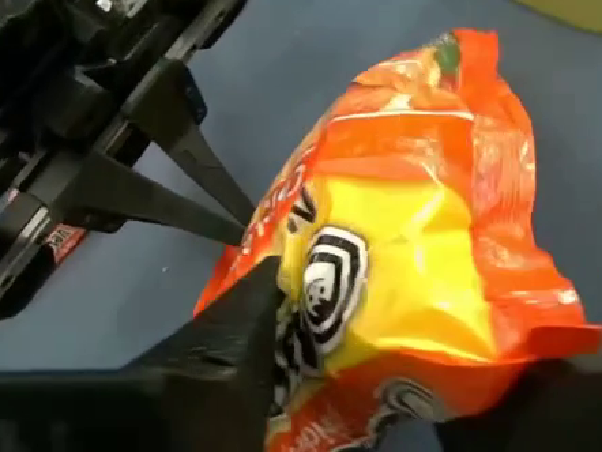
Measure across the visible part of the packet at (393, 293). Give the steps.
Physical size: about 6.7 cm
Endpoints: (324, 116), (443, 419)
Apparent size = sqrt((443 - 324)^2 + (419 - 116)^2) = 326 px
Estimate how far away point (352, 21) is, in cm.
24.0
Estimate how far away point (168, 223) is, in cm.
17.2
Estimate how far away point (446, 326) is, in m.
0.066
